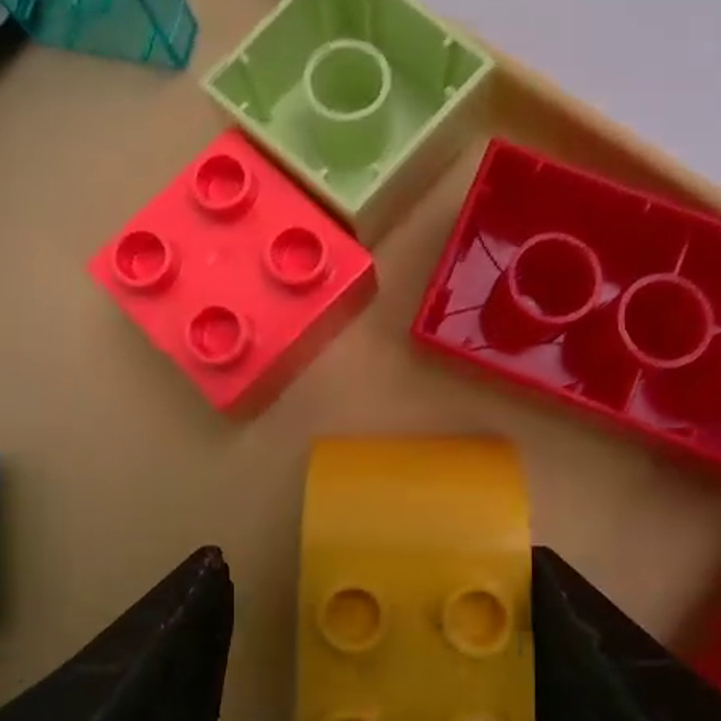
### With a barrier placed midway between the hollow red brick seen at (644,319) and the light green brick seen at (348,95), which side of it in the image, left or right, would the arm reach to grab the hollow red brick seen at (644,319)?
right

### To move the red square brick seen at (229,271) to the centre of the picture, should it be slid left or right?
right

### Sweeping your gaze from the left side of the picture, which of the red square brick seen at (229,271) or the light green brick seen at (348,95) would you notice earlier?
the red square brick

